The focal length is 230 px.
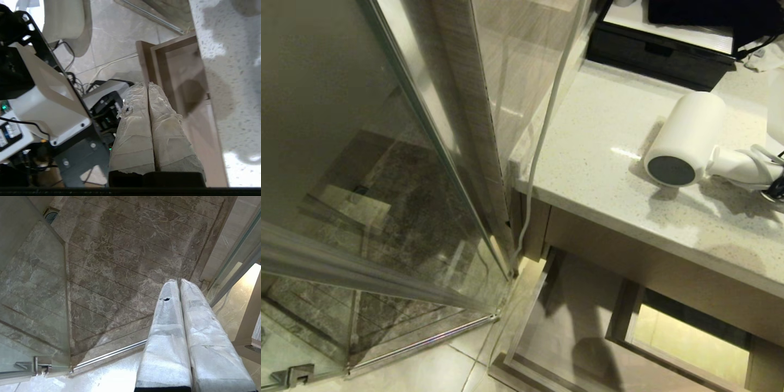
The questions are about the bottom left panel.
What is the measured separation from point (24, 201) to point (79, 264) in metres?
0.32

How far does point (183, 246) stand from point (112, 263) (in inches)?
12.52

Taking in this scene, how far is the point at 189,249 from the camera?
1000mm

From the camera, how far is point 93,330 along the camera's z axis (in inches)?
36.26

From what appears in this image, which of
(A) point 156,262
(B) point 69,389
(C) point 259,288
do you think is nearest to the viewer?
(C) point 259,288

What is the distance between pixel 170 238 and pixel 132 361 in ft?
1.80

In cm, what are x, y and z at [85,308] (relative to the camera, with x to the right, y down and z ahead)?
(-17.4, 6.0, 94.5)

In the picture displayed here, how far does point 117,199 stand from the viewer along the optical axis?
3.554 feet

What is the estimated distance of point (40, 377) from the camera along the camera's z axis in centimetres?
88.8

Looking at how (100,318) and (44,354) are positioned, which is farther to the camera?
(100,318)

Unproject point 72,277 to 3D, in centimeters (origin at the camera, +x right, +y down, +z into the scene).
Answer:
(-23.5, -6.7, 98.5)

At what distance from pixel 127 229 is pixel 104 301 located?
0.34 m

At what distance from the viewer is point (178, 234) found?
102.2 centimetres

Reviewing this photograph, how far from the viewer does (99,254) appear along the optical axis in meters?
1.01

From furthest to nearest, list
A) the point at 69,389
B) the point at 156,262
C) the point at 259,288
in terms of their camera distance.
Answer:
the point at 156,262 > the point at 69,389 > the point at 259,288

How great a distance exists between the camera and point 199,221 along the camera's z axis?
1036 millimetres

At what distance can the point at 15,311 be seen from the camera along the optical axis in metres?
0.63

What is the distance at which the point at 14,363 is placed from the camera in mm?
596

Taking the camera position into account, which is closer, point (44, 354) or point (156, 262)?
point (44, 354)

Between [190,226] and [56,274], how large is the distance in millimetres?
610

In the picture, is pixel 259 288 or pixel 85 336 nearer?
pixel 259 288

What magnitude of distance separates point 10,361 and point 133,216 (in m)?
0.76

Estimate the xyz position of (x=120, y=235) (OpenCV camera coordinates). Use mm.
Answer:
(-41, -253, 1028)
